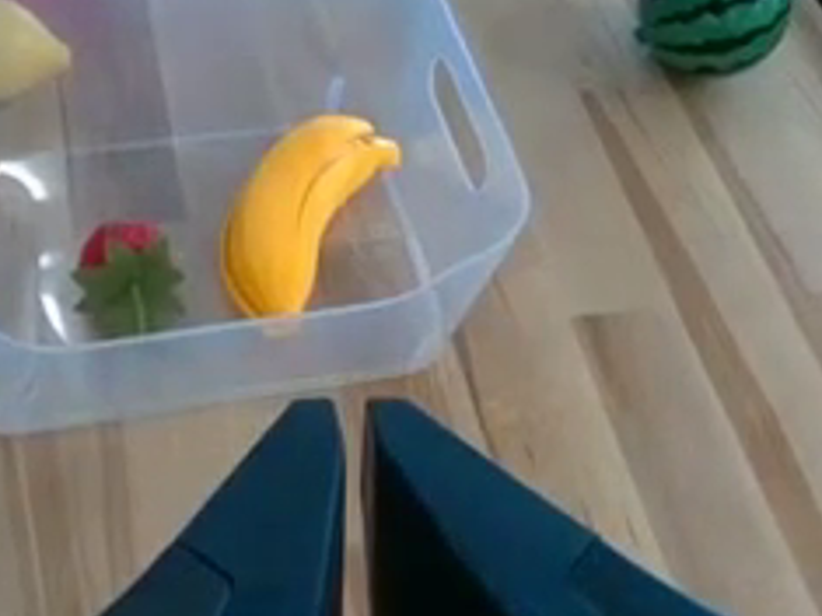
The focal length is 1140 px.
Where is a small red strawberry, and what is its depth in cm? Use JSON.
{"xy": [131, 278], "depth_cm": 41.5}
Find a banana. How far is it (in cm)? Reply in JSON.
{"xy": [330, 155], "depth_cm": 42.1}
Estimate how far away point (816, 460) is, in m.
0.404
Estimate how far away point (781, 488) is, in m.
0.397
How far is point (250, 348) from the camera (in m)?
0.371
